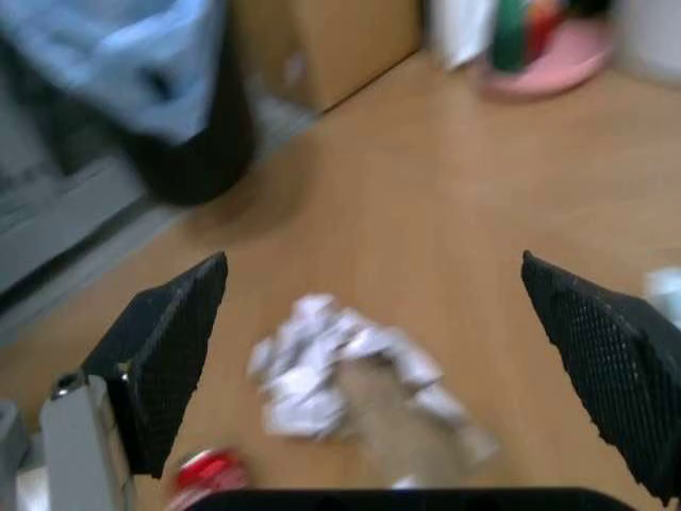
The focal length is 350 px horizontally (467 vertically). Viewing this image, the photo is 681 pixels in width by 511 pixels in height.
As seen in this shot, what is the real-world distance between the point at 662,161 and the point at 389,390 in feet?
1.351

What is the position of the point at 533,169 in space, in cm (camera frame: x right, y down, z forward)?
(27.1, -9.3, 47.6)

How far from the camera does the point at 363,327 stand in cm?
32.4

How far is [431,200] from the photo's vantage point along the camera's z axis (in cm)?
49.2

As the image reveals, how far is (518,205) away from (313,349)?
303mm

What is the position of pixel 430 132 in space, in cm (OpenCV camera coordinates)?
(16.4, -16.9, 61.1)

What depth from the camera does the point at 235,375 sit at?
388 millimetres

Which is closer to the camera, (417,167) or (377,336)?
(377,336)

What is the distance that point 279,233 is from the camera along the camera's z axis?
0.533 metres

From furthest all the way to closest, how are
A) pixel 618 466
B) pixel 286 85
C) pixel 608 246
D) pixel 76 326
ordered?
pixel 286 85 → pixel 76 326 → pixel 608 246 → pixel 618 466

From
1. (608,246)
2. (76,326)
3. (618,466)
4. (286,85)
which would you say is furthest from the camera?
(286,85)

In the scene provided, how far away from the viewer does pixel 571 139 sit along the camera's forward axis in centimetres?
49.6

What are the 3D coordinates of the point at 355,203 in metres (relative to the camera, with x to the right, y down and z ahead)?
(0.028, -0.064, 0.534)

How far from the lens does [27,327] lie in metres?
0.549

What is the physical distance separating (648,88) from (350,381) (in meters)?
0.579

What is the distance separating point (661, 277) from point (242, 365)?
432mm

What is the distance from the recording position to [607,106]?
52.2 centimetres

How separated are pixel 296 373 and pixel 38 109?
56.9cm

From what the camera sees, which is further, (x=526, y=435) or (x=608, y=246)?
(x=608, y=246)

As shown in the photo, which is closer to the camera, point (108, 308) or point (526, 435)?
point (526, 435)

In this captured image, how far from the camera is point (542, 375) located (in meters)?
0.301

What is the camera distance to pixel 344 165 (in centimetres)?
61.6

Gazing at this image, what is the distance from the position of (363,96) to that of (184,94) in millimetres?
485
